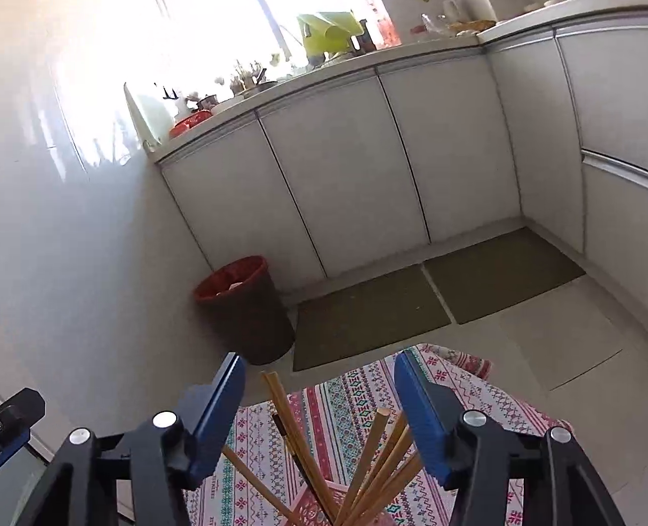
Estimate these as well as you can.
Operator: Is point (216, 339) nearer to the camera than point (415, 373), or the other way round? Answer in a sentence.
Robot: The nearer one is point (415, 373).
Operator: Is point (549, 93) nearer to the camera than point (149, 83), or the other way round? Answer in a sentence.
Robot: The nearer one is point (549, 93).
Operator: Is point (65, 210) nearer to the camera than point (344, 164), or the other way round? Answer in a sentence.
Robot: The nearer one is point (65, 210).
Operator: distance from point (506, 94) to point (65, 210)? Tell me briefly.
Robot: roughly 131.7 centimeters
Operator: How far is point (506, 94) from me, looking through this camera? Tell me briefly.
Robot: Roughly 80.0 centimeters.
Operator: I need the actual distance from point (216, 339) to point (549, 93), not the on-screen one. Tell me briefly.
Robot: About 131.3 centimeters, straight-line.
